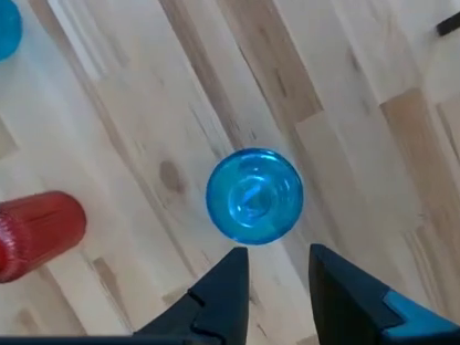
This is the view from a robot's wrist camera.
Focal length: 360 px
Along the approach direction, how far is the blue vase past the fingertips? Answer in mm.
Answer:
approx. 131 mm
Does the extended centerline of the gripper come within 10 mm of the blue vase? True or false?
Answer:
false
